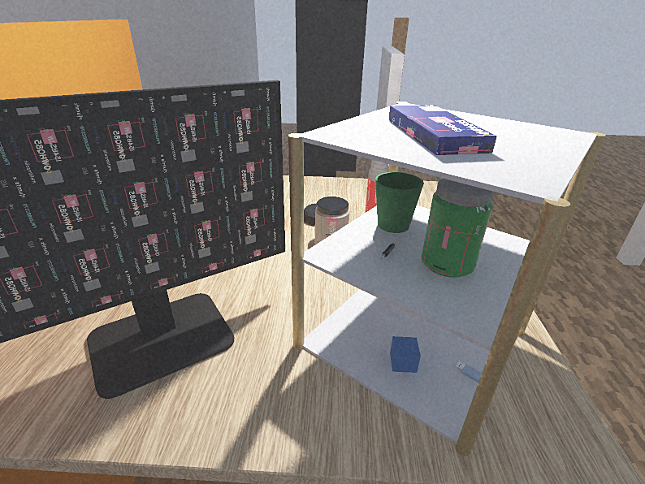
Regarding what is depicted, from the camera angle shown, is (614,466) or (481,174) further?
(614,466)

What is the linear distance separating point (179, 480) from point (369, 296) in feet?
3.495

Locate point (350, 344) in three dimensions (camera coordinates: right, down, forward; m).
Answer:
(0.050, 0.181, 0.665)

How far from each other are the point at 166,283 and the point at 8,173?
258 mm

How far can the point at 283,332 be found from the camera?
2.279 feet

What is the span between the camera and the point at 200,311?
72.3 cm

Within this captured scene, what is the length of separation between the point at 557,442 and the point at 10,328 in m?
0.773

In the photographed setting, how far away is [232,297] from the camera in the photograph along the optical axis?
2.544ft

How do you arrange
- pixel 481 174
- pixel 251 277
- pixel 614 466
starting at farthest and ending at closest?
1. pixel 251 277
2. pixel 614 466
3. pixel 481 174

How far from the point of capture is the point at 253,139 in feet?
1.945

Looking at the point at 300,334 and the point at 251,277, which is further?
the point at 251,277

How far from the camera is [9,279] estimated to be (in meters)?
0.491

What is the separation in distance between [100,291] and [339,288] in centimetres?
44.2

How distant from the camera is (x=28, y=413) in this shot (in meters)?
0.545

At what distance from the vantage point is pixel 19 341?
0.661 meters

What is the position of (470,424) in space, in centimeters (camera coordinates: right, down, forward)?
(18.7, 23.0, 47.5)

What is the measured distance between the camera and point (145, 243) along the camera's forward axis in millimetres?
570

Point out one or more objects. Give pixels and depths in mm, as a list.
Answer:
- monitor [135, 216]: 544 mm
- plug [469, 371]: 613 mm
- box [442, 130]: 435 mm
- cup [396, 200]: 599 mm
